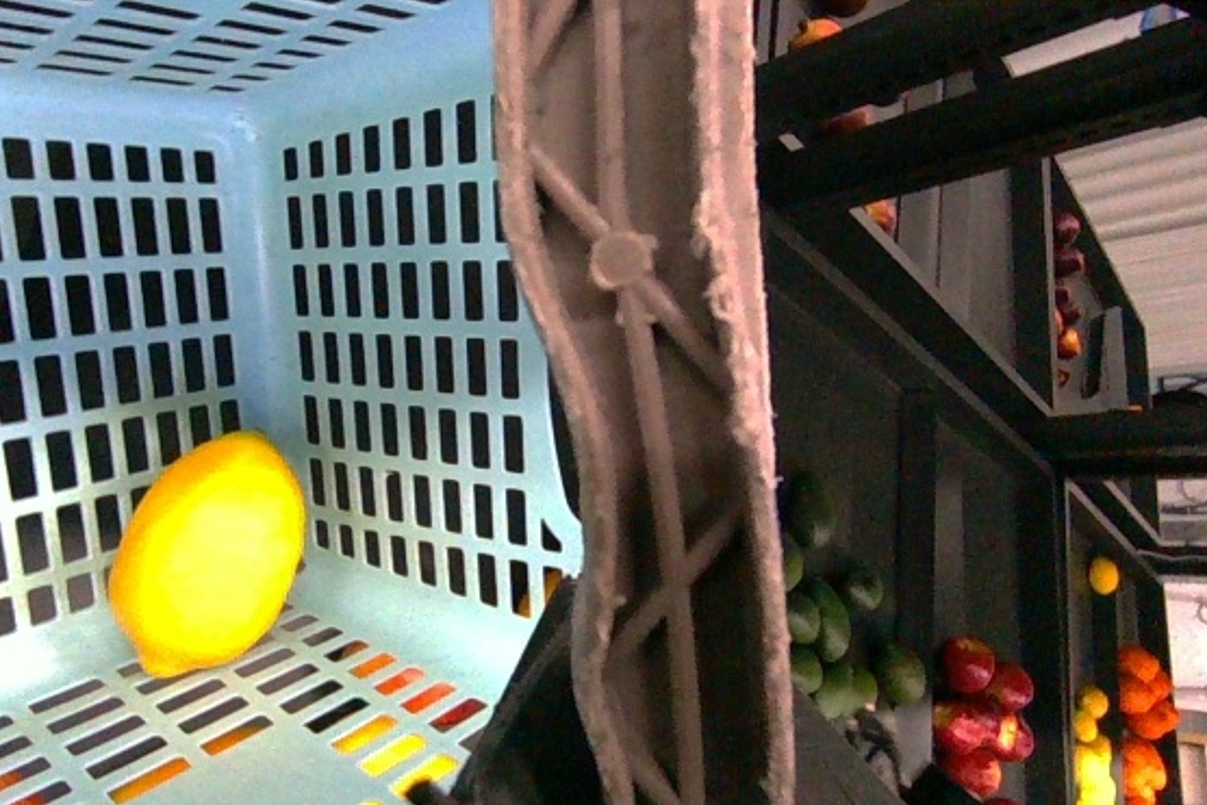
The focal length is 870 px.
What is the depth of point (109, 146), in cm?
30.6
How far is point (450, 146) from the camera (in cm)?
27.8
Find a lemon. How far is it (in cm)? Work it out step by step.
Pixel: (209, 554)
Edges: (151, 674), (268, 441)
Size in the image = √((268 − 151)² + (674 − 441)²) = 261 px
Physical size ≈ 8.9 cm
Depth = focal length × physical size / size in the image = 870 × 8.9 / 261 = 29.7 cm
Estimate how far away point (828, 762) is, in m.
0.08
